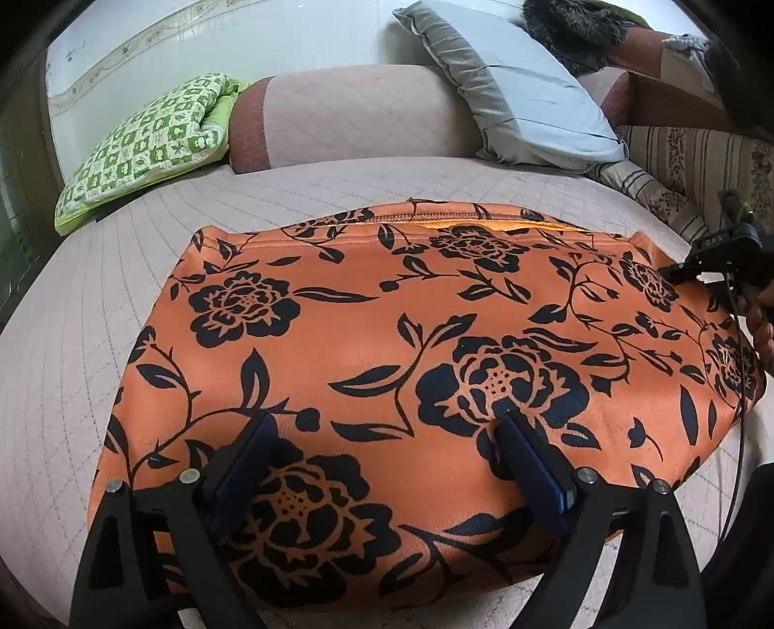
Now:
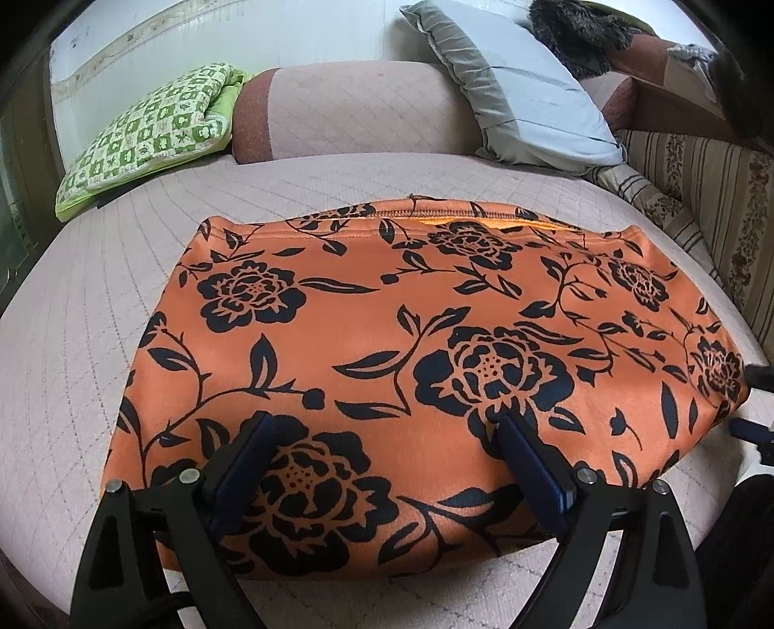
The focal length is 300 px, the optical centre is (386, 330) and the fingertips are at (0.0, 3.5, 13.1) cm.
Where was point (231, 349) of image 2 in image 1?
[222, 365]
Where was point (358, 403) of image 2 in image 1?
[356, 424]
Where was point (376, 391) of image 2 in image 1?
[375, 410]
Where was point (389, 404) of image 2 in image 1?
[390, 424]
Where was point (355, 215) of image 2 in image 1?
[353, 221]
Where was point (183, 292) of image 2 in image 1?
[174, 306]
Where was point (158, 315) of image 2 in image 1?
[148, 330]
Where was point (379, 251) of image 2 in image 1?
[379, 257]
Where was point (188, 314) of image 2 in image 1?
[178, 328]
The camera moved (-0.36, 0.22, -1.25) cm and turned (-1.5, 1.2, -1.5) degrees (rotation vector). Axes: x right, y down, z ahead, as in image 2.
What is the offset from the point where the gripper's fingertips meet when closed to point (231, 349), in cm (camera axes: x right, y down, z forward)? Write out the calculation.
Match in image 1: (222, 365)
Lens distortion: too large to triangulate
Depth ≈ 15.3 cm
Right of the camera ≈ -8.8 cm
Down from the camera ≈ 1.1 cm
From the fingertips = (right, down, depth) − fingertips = (-8.8, 1.1, 15.3) − (0.0, 3.5, 13.1) = (-8.8, -2.4, 2.2) cm
Would the fingertips close on that exact spot? no
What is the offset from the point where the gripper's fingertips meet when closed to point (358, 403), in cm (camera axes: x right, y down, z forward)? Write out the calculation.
Match in image 1: (356, 424)
Lens distortion: small
Corrected for the turn = (356, 424) rotated by (1.5, -1.2, 1.5) degrees = (348, 415)
Parallax in y = 415 − 403 = 12 px
Pixels from centre = 415 − 330 = 85 px
Depth = (focal length × move down − pixels from centre × move ahead) / parallax = (300 × 0.22 − 85 × (-1.25)) / 12 = (66 − (-106.25)) / 12 = 172.25 / 12 = 14.4 cm
Right of the camera = (x − centre x) × depth / focal length = (358 − 386) × 14.4 / 300 = -1.3 cm
Down from the camera = (y − centre y) × depth / focal length = (403 − 330) × 14.4 / 300 = 3.5 cm
From the fingertips = (right, down, depth) − fingertips = (-1.3, 3.5, 14.4) − (0.0, 3.5, 13.1) = (-1.3, 0.0, 1.3) cm
Would the fingertips close on that exact spot? maybe
